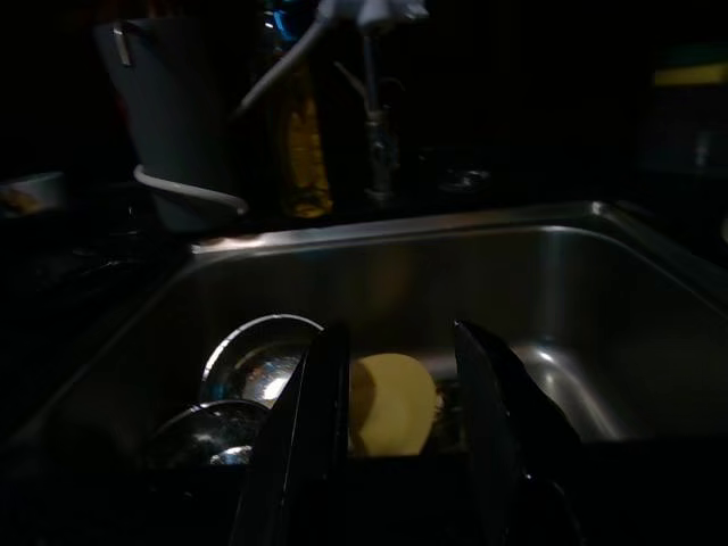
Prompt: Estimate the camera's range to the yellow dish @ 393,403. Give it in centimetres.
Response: 47.1

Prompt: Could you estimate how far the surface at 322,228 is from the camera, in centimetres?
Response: 56.7

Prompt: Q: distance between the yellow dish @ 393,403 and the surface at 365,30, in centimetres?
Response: 34.8

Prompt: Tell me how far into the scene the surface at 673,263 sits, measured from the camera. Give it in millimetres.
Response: 402

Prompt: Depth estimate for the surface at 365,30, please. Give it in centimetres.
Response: 37.9

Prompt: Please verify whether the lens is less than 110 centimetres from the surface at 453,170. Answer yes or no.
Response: yes

